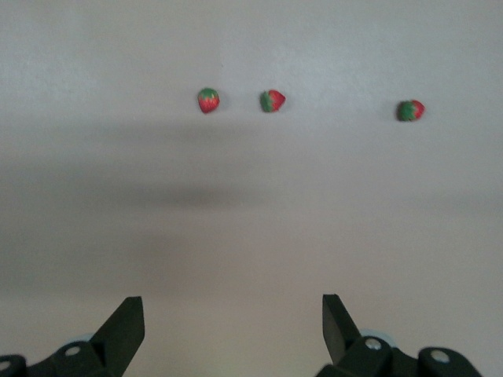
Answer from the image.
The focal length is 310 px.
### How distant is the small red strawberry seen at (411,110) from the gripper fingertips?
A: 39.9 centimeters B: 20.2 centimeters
A: 39.9 centimeters

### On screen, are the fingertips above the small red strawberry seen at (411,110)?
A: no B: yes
A: no

